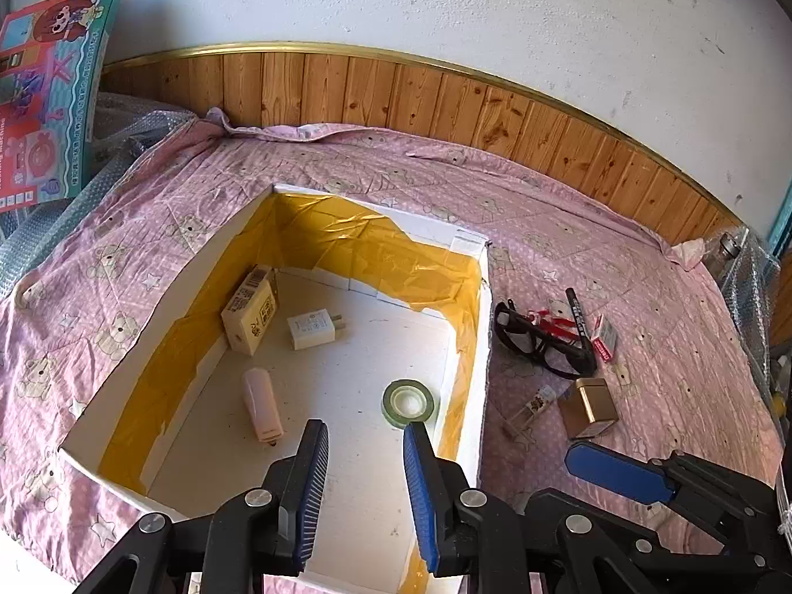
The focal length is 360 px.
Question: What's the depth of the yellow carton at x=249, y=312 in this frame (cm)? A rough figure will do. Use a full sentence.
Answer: Along the camera's viewing axis, the yellow carton at x=249, y=312 is 31 centimetres out.

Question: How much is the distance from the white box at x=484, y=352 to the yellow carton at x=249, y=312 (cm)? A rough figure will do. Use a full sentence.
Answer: The white box at x=484, y=352 and the yellow carton at x=249, y=312 are 21 centimetres apart.

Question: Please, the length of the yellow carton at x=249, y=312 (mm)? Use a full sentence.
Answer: The length of the yellow carton at x=249, y=312 is about 85 millimetres.

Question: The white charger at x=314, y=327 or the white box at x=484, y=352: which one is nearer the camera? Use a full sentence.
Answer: Measured from the camera, the closer of the white charger at x=314, y=327 and the white box at x=484, y=352 is the white box.

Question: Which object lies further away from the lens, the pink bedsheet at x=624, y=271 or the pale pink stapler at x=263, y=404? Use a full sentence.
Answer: In terms of distance to the camera, between the pink bedsheet at x=624, y=271 and the pale pink stapler at x=263, y=404 the larger belongs to the pink bedsheet.

